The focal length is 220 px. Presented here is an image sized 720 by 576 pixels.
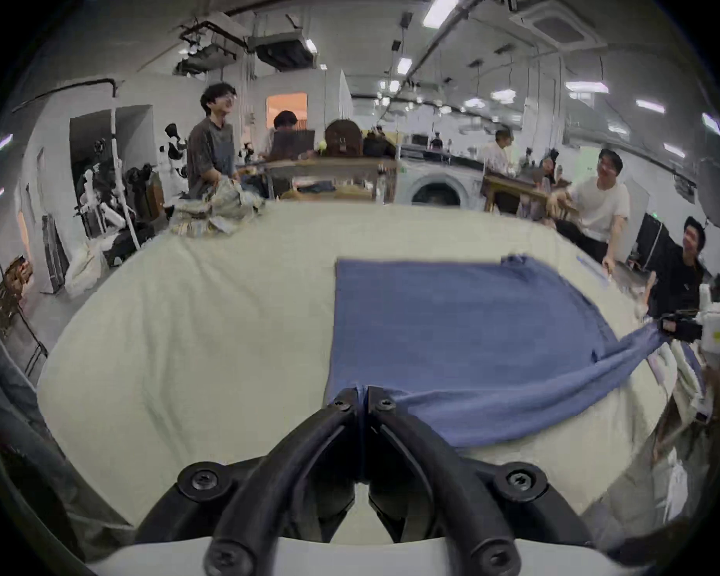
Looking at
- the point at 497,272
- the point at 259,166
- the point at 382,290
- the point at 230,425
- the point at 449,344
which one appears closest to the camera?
the point at 230,425

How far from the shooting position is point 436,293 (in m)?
0.392

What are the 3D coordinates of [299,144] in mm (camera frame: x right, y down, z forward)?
(-418, -1001, 1302)

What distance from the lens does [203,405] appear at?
0.202 metres

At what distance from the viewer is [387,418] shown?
0.078 meters

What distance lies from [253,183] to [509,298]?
5.230 ft

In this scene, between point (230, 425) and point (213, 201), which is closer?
point (230, 425)

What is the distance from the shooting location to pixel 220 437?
17.7cm

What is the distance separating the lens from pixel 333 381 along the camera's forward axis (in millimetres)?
250

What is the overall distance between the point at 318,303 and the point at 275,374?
143mm

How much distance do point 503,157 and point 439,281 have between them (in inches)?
95.70

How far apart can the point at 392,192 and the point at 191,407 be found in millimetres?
1438

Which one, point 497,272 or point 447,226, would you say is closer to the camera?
point 497,272

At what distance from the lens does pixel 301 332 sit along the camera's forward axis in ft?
1.015

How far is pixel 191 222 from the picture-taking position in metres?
0.610

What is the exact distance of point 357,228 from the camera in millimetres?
652

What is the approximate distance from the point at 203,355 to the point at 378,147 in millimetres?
1400

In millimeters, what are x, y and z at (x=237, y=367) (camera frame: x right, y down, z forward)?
(-162, 105, 252)

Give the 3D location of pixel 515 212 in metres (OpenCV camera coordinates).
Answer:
(1.720, -0.851, 1.978)

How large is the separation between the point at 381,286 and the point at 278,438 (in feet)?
0.972

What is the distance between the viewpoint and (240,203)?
0.633 meters

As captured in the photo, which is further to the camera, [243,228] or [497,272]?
[243,228]

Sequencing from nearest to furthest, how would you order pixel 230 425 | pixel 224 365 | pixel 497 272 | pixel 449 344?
pixel 230 425
pixel 224 365
pixel 449 344
pixel 497 272
